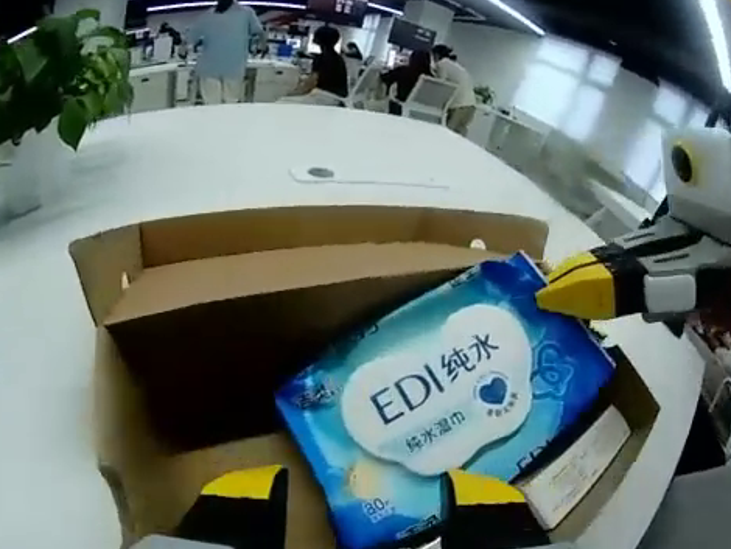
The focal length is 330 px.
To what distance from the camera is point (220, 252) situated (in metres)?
0.26

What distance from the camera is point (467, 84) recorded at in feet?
8.68

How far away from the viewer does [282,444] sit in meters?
0.17

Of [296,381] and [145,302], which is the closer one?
[145,302]

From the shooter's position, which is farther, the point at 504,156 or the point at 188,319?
the point at 504,156

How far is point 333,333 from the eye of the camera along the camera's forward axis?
0.562ft

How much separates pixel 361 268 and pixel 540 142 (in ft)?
14.94

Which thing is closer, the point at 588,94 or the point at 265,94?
the point at 265,94

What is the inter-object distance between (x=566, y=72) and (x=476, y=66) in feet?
5.24

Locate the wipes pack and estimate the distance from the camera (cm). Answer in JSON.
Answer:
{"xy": [451, 389], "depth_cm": 15.2}

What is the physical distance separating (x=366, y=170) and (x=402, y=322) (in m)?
0.42

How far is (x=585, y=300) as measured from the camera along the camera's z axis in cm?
14.9

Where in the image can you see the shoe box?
[257,280]

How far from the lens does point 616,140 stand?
3.08 meters

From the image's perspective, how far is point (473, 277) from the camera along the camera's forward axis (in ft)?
0.61

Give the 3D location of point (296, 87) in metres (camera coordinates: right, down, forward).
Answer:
(-0.603, -1.689, 2.549)

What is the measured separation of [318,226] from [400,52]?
3.63 m

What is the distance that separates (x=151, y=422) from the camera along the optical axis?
0.413 ft

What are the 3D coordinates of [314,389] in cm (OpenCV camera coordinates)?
(-2.6, 5.8, 15.9)
